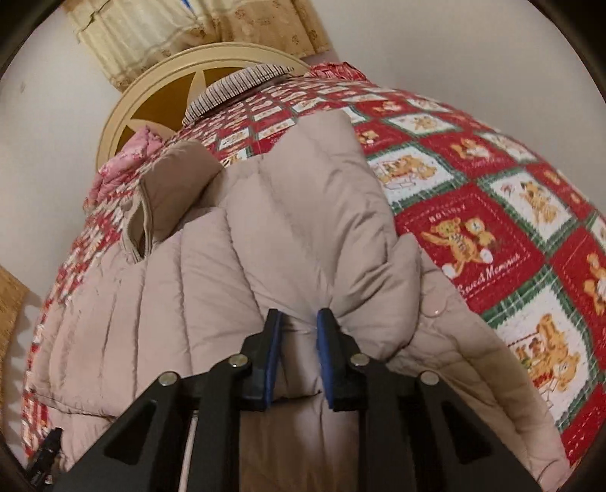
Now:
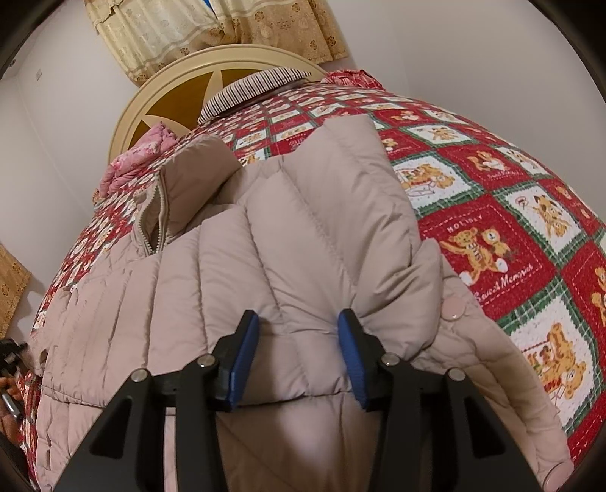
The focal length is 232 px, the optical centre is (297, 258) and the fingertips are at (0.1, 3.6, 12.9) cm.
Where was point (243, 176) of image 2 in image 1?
[225, 177]
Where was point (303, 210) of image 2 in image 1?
[279, 211]
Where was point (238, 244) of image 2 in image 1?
[218, 248]
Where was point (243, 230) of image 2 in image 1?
[223, 233]
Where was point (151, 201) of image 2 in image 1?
[137, 209]
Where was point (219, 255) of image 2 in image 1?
[200, 259]
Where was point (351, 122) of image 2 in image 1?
[325, 119]
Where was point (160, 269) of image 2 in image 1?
[146, 276]
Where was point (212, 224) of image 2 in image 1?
[193, 228]
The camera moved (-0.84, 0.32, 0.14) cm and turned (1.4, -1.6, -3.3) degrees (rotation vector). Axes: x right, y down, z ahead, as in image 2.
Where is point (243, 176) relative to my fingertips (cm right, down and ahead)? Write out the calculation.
Same point in image 1: (225, 177)
Lens distortion: small
Without the rotation = (225, 177) rotated by (-1.4, 1.6, 3.3) degrees = (237, 180)
Disparity in x = 237 - 243 = -6 px, too small to triangulate
Depth ≈ 23.5 cm
Right of the camera ≈ -5.8 cm
Down from the camera ≈ -8.9 cm
From the fingertips = (right, down, depth) - fingertips = (-5.8, -8.9, 23.5) - (0.1, 3.6, 12.9) = (-5.9, -12.5, 10.6) cm
Between the fingers? no
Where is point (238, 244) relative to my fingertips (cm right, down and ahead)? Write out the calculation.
Same point in image 1: (218, 248)
Lens distortion: too large to triangulate
Depth ≈ 15.0 cm
Right of the camera ≈ -4.0 cm
Down from the camera ≈ -0.9 cm
From the fingertips = (right, down, depth) - fingertips = (-4.0, -0.9, 15.0) - (0.1, 3.6, 12.9) = (-4.1, -4.5, 2.1) cm
Between the fingers? no
